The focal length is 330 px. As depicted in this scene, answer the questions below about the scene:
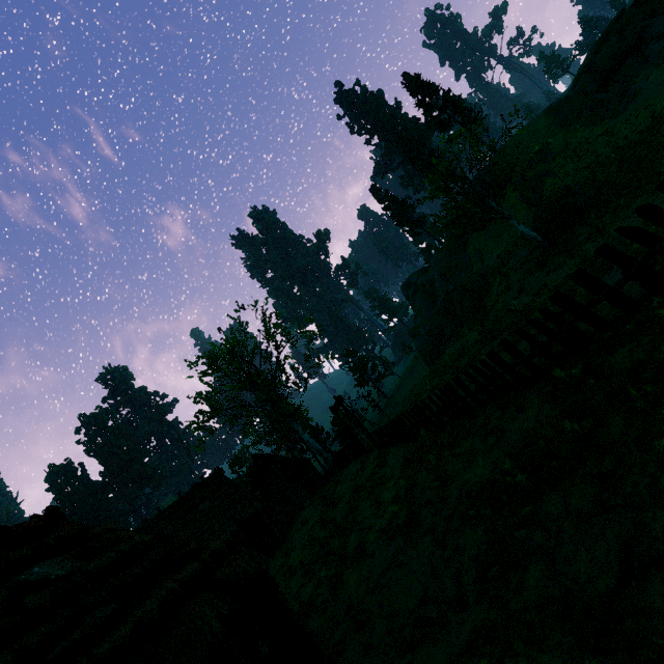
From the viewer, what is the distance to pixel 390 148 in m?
70.6

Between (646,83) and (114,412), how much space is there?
9741 cm

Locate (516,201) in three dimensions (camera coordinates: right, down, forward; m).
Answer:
(19.08, -13.49, 34.41)

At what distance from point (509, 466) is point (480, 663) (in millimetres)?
3240

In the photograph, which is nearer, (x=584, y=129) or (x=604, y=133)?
(x=604, y=133)

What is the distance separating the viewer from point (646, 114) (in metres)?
23.6

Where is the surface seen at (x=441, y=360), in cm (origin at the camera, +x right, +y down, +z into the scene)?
(1201, 313, 3644)

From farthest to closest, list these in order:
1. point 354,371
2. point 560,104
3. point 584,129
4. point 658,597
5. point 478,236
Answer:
point 354,371 > point 478,236 > point 560,104 > point 584,129 > point 658,597

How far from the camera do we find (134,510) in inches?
2719

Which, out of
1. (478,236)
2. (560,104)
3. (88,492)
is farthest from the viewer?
(88,492)

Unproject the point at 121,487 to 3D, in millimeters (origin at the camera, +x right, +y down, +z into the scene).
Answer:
(-44534, 32878, 70375)

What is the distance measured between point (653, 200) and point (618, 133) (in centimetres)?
1717

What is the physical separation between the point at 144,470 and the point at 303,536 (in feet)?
227

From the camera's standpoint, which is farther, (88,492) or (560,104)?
(88,492)

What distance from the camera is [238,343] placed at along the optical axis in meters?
25.9

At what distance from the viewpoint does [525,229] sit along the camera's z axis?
71.3 feet

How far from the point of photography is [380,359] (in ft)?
226

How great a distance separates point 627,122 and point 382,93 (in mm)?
54198

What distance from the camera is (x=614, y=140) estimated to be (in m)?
26.0

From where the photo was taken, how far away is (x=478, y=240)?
4084cm

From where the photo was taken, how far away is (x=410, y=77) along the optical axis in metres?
43.2

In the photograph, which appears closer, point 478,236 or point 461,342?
point 461,342

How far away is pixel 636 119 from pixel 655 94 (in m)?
1.58
